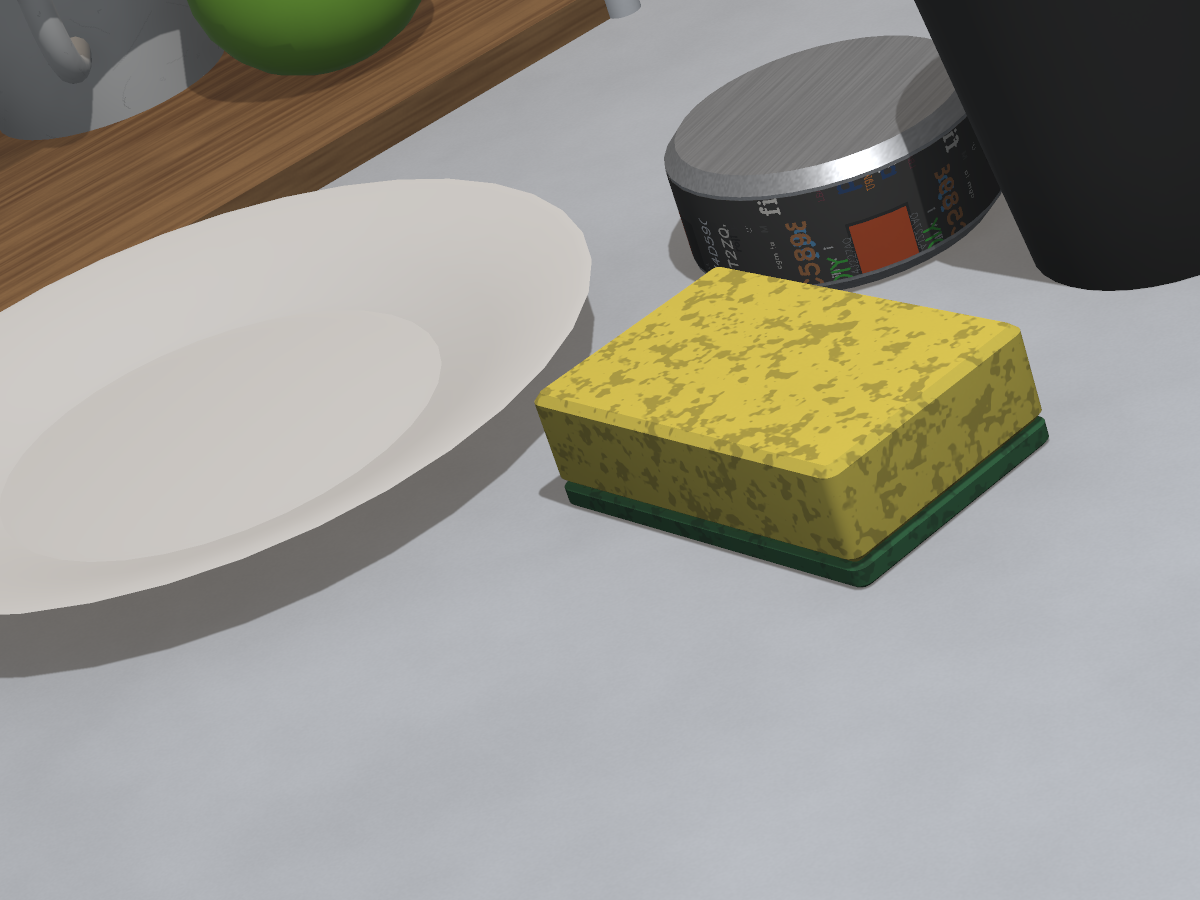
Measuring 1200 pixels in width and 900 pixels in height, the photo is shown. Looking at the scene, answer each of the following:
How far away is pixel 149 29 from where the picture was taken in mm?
1035

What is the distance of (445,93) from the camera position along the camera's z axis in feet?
3.24

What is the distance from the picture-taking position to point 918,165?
30.92 inches

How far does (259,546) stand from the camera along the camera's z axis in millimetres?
731

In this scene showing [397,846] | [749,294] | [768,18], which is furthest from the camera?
[768,18]

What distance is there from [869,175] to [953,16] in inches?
2.60

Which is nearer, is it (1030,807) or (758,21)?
(1030,807)

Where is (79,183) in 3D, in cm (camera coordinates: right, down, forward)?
(-16.4, -8.4, 100.1)

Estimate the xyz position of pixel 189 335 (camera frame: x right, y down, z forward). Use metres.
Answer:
(-0.115, -0.032, 0.887)

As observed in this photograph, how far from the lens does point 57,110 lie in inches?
40.90

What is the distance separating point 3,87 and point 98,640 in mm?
338

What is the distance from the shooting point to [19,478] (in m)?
0.84

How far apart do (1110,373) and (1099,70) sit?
6.9 centimetres

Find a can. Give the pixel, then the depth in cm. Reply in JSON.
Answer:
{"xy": [831, 165], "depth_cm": 78.3}

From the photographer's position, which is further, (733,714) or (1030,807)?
(733,714)

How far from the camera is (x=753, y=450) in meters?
0.68

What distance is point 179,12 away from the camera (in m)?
1.04

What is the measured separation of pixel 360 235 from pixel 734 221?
0.14 metres
